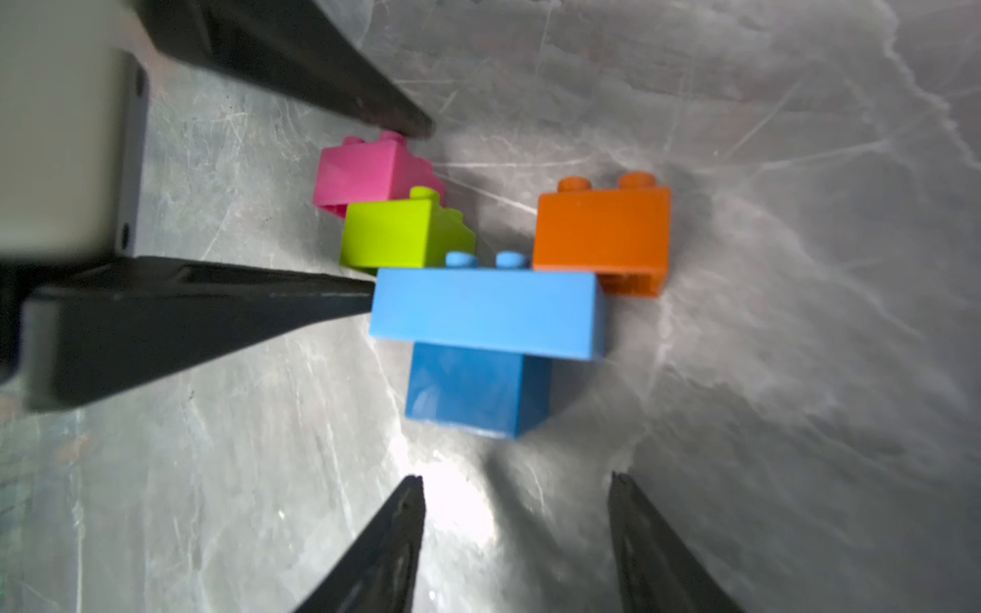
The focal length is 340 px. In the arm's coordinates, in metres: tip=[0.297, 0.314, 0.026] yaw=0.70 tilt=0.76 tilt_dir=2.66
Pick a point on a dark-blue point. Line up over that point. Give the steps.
Dark-blue point: at (472, 387)
Spot straight below the gripper: (522, 482)
Offset right in the image ≈ -0.002 m
Offset up in the image ≈ 0.027 m
Image right, in the arm's axes = (cos(yaw), sin(yaw)) = (cos(0.70), sin(0.70)) = (0.765, 0.644)
Image up, in the arm's axes = (-sin(yaw), cos(yaw)) = (-0.644, 0.765)
Move = offset right · image right + offset up · image up = -0.002 · (0.765, 0.644) + 0.027 · (-0.644, 0.765) = (-0.019, 0.019) m
Target = tip + move = (0.297, 0.314) + (-0.019, 0.019) = (0.278, 0.333) m
Distance to move = √((-0.019)² + 0.019²) = 0.027 m
Lined up to begin with (within 0.02 m)? 0.027 ≥ 0.02, so no
